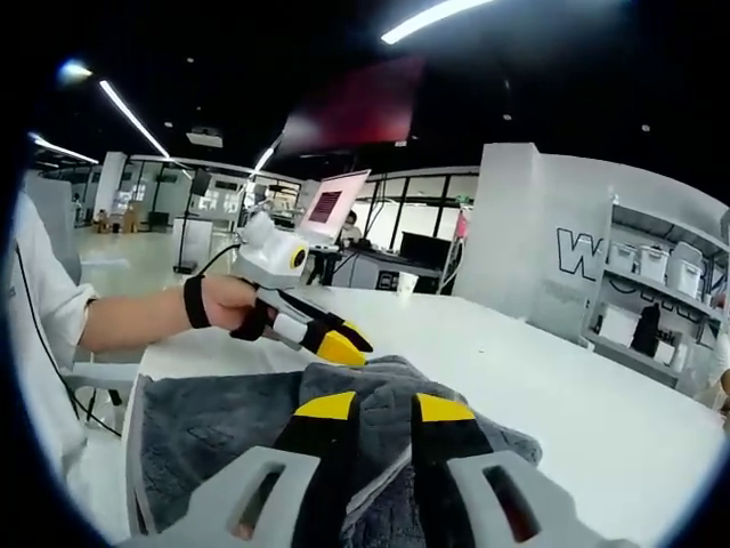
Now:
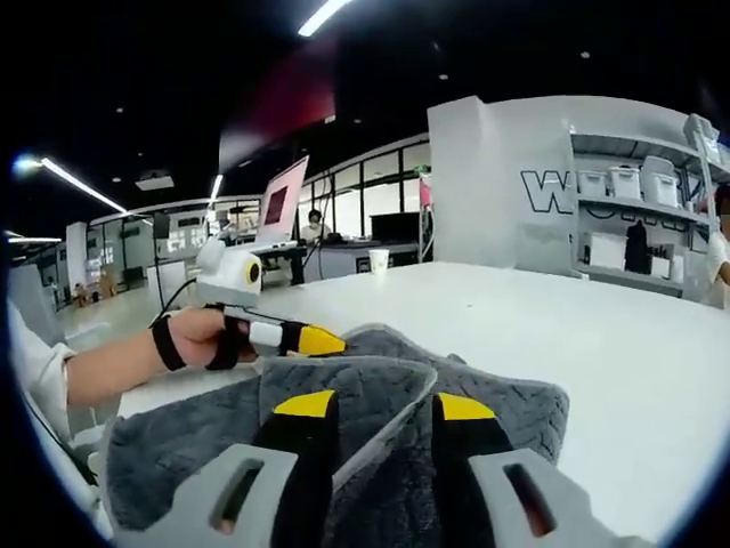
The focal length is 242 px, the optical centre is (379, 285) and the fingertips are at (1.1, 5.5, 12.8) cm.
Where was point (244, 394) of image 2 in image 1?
[281, 385]
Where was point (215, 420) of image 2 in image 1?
[251, 403]
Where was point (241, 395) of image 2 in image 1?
[278, 386]
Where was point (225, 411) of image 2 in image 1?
[261, 397]
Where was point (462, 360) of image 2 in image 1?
[465, 400]
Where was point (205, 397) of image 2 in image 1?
[242, 380]
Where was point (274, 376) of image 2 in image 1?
[317, 379]
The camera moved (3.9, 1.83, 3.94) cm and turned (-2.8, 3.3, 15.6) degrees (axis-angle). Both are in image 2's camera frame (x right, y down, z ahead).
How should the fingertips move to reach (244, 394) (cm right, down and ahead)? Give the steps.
In image 1: (281, 385)
Lens distortion: too large to triangulate
Depth ≈ 17.9 cm
Right of the camera ≈ -12.3 cm
Down from the camera ≈ 9.9 cm
From the fingertips = (right, down, depth) - fingertips = (-12.3, 9.9, 17.9) - (1.1, 5.5, 12.8) = (-13.4, 4.4, 5.1) cm
If I closed now, would that point be between the fingertips? no
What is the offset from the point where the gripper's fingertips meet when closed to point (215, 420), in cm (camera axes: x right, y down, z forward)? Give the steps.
In image 1: (251, 403)
Lens distortion: too large to triangulate
Depth ≈ 14.0 cm
Right of the camera ≈ -13.5 cm
Down from the camera ≈ 11.1 cm
From the fingertips = (right, down, depth) - fingertips = (-13.5, 11.1, 14.0) - (1.1, 5.5, 12.8) = (-14.6, 5.6, 1.2) cm
If I closed now, would that point be between the fingertips? no
